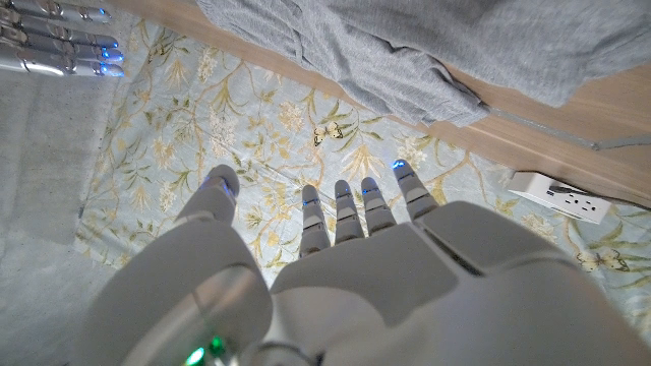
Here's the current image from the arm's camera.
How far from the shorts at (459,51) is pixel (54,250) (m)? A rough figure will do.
That's roughly 1.40 meters.
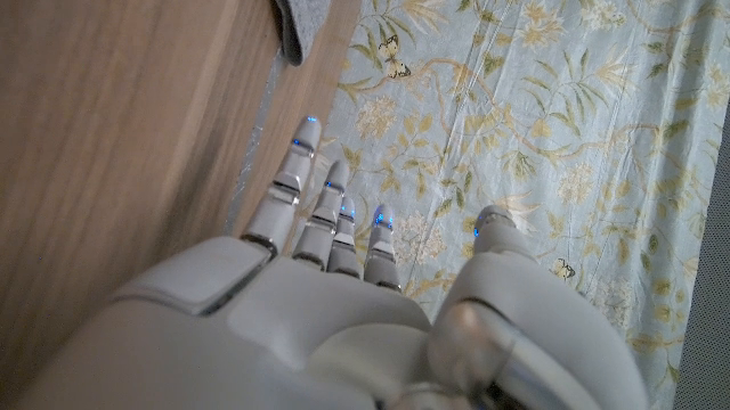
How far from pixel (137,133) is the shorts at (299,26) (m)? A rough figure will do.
That's roughly 0.16 meters.
